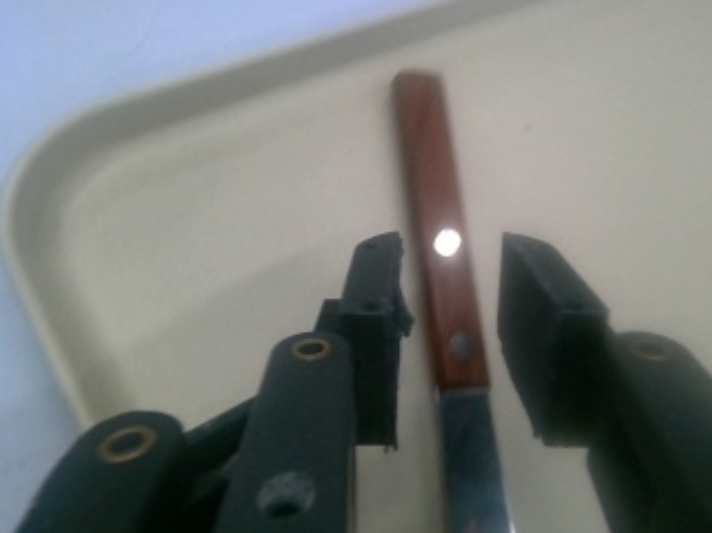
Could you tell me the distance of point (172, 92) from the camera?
133mm

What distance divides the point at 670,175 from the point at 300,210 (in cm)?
13.1

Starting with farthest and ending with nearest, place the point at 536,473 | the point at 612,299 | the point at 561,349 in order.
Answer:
the point at 612,299 > the point at 536,473 > the point at 561,349

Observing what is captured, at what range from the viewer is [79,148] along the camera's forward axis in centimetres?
12.5

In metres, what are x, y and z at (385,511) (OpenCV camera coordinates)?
(0.007, 0.056, 0.110)

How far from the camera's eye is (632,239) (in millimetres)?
147

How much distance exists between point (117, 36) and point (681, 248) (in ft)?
0.631

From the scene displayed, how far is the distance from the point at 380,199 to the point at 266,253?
0.118 ft

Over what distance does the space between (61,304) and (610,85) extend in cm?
19.1

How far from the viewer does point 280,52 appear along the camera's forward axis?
14.4cm

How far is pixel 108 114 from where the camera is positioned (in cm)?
12.7

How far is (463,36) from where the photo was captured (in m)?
0.174

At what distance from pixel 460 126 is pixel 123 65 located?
0.105 meters

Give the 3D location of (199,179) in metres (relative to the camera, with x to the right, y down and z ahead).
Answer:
(-0.041, -0.023, 0.134)

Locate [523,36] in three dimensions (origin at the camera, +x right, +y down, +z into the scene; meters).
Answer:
(0.064, -0.088, 0.180)

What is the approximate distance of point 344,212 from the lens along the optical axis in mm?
136

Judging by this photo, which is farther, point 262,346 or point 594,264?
point 594,264

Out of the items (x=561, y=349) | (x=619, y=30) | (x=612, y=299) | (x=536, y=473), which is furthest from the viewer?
(x=619, y=30)

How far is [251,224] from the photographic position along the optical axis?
131mm

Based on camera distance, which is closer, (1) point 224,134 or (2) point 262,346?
(2) point 262,346

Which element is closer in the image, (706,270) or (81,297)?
(81,297)

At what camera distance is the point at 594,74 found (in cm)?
17.8

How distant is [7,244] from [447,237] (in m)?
0.095
